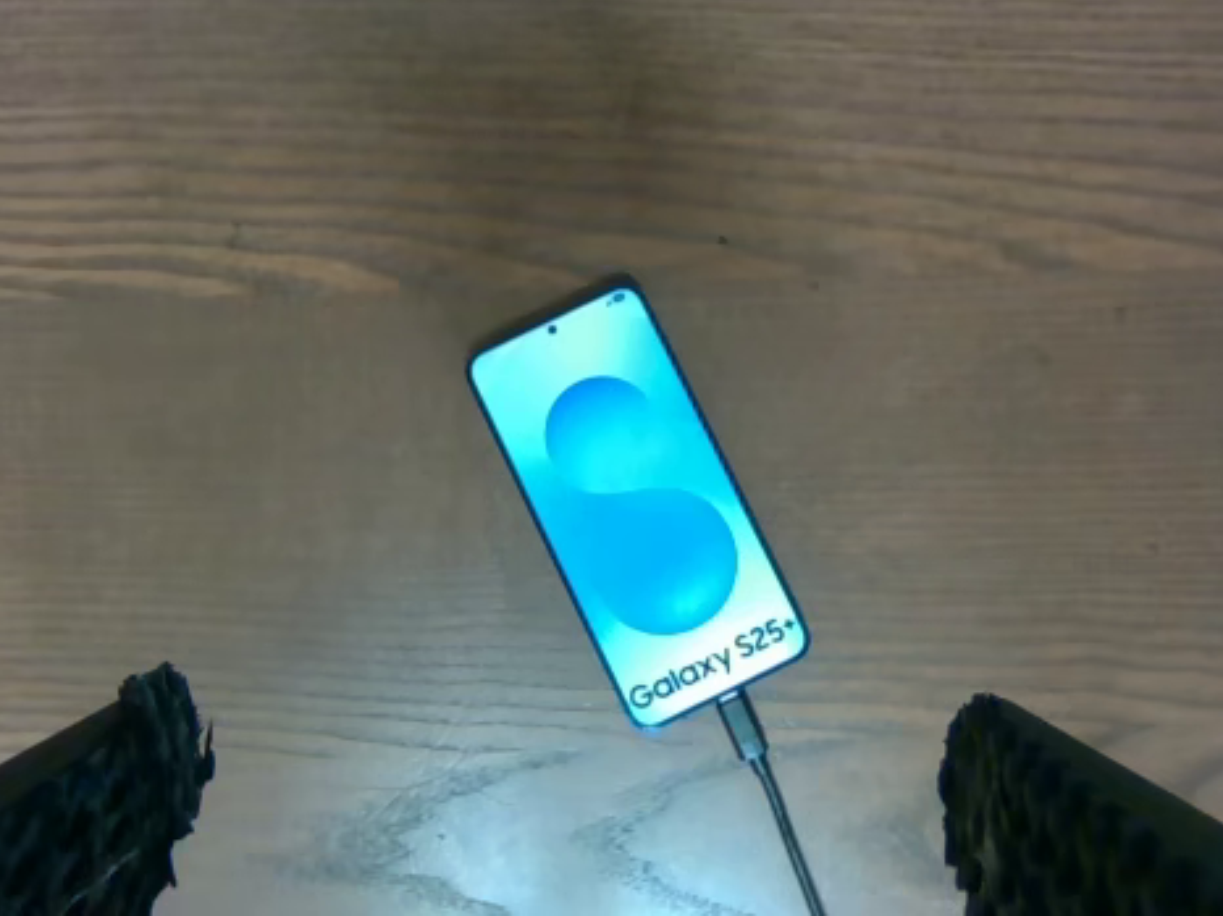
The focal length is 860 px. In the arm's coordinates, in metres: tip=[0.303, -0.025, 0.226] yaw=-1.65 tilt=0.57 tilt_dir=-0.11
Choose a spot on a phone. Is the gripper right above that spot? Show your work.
Phone: pixel (681, 591)
Spot straight below the gripper: (556, 600)
Error right in the picture: about 0.047 m
Error up in the picture: about 0.004 m
Picture right, in the arm's axes = (cos(yaw), sin(yaw)) = (cos(-1.65), sin(-1.65)) = (-0.079, -0.997)
Picture up, in the arm's axes = (-sin(yaw), cos(yaw)) = (0.997, -0.079)
Move = error right * picture right + error up * picture up = 0.047 * (-0.079, -0.997) + 0.004 * (0.997, -0.079) = (0.000, -0.047) m
Goal = tip + move = (0.303, -0.025) + (0.000, -0.047) = (0.303, -0.072) m
Length of the move = sqrt(0.000^2 + (-0.047)^2) = 0.047 m
Lined up (within 0.02 m)? 0.047 >= 0.02, so no
